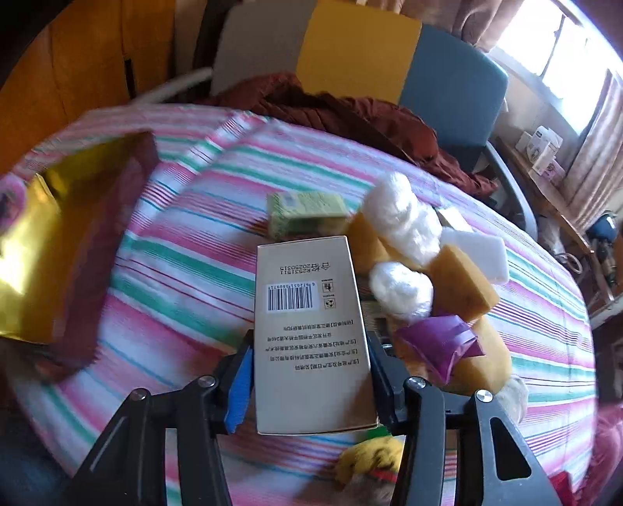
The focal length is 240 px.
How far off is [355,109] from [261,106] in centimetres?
20.2

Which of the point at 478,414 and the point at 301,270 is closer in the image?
the point at 478,414

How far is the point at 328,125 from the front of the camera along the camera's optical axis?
41.2 cm

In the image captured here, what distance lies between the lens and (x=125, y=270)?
174mm

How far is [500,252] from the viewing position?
0.213 m

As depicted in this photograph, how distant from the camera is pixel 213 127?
31.8cm

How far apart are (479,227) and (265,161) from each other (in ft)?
1.082

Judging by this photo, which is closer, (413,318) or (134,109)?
(413,318)

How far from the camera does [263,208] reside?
0.782 feet

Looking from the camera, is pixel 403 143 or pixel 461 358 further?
pixel 403 143

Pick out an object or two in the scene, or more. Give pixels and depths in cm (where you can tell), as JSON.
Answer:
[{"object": "gold box", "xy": [35, 265]}, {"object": "green box", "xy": [308, 210], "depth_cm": 20.4}, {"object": "cluttered desk", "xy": [545, 156]}, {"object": "beige carton", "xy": [308, 311], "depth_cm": 11.3}, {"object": "dark red garment", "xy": [351, 113], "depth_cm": 39.7}, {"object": "purple packet", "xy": [444, 343], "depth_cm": 13.9}]

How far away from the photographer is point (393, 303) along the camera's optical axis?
15.0cm

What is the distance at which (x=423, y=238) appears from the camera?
16.3cm

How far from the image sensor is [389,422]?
6.7cm

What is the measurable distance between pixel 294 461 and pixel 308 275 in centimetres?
12.8

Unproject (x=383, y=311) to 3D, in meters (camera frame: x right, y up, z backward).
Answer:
(0.057, -0.030, -0.179)

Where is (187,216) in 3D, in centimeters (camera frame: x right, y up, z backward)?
(-12.5, 5.8, -21.7)

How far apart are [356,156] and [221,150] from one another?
0.198 meters
